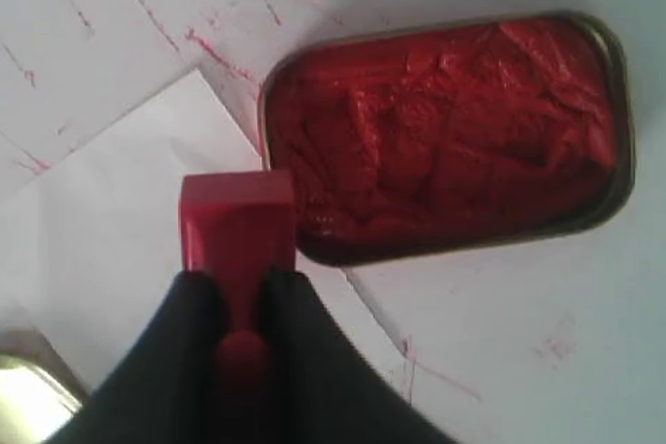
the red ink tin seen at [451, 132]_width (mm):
82
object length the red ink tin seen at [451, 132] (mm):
133
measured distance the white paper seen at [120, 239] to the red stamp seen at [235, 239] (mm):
163
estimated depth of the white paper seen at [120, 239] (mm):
266
